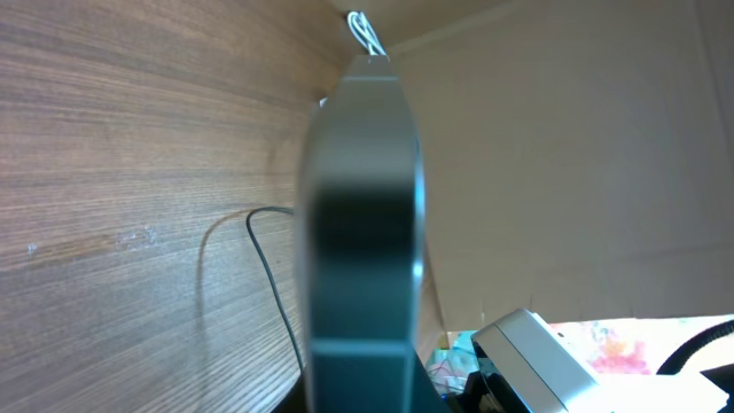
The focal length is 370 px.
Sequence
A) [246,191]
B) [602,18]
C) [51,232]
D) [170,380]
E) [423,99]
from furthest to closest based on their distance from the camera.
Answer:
[423,99] > [602,18] > [246,191] > [170,380] > [51,232]

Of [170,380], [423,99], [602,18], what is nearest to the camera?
[170,380]

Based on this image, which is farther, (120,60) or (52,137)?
(120,60)

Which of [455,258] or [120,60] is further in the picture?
[455,258]

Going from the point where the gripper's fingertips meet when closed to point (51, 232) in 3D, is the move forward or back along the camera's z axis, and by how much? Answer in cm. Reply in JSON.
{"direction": "forward", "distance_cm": 16.0}

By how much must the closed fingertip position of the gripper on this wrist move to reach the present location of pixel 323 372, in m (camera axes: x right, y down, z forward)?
(-0.006, -0.009, -0.040)

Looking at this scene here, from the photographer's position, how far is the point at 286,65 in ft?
1.824

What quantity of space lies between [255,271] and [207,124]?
169 millimetres

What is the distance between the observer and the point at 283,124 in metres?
0.521

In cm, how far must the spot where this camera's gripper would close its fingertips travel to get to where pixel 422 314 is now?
81.9

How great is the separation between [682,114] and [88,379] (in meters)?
0.996

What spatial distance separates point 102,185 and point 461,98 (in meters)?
0.795

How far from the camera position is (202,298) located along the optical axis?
35.2 centimetres

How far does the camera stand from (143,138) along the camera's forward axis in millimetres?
330

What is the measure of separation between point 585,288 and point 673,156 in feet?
1.086

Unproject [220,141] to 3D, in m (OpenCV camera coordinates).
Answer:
(-0.163, -0.073, 0.411)

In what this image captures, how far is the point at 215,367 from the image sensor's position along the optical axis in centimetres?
35.0

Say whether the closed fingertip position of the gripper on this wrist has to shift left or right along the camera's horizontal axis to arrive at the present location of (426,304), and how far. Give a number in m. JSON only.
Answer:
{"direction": "right", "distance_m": 0.142}

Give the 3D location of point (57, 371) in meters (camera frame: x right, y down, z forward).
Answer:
(-0.206, 0.108, 0.244)

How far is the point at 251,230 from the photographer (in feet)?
1.404

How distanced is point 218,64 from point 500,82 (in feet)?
2.165

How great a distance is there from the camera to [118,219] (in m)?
0.297

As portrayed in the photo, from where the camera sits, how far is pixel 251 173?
446mm

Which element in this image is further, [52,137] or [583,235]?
[583,235]

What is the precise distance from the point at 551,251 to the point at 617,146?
10.61 inches

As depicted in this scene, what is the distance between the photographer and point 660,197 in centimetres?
76.5

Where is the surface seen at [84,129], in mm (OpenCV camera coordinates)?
(-221, -61, 287)
